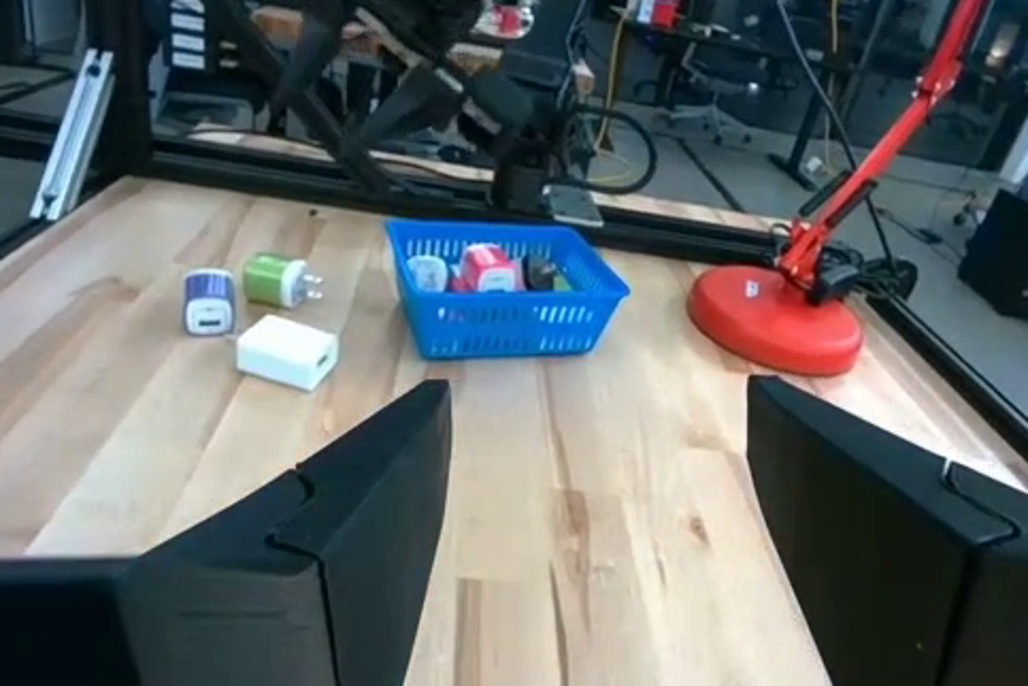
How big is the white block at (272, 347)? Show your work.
Actual span ≈ 5.5 cm
Edge pixels: (239, 338), (333, 366)
Apparent span = √((333 − 239)² + (366 − 338)²) = 98 px
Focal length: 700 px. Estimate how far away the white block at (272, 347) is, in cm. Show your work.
Depth = focal length × actual span / apparent span = 700 × 5.5 / 98 = 39.3 cm
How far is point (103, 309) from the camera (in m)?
0.437
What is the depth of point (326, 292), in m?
0.512
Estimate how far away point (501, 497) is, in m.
0.363
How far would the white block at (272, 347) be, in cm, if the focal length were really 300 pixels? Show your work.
Depth = focal length × actual span / apparent span = 300 × 5.5 / 98 = 16.8 cm
